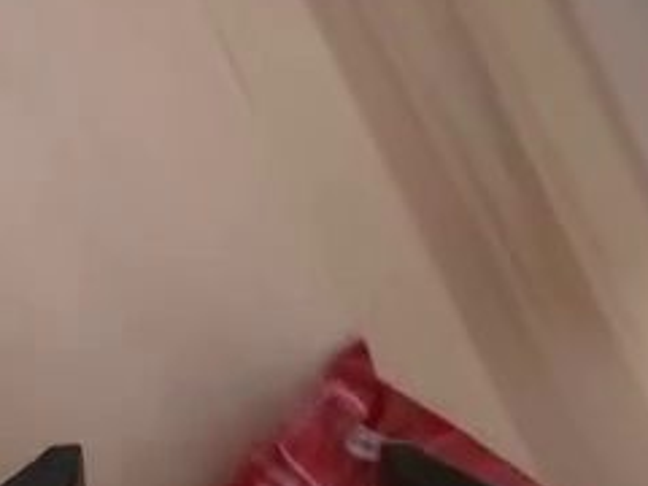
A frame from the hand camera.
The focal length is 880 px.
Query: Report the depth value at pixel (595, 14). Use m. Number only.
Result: 0.186
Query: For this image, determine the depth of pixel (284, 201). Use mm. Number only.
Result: 151
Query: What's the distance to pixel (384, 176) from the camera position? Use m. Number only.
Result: 0.159
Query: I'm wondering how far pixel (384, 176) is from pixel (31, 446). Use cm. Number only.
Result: 7.7
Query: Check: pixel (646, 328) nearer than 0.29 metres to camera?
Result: yes
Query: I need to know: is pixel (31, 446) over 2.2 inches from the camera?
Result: yes
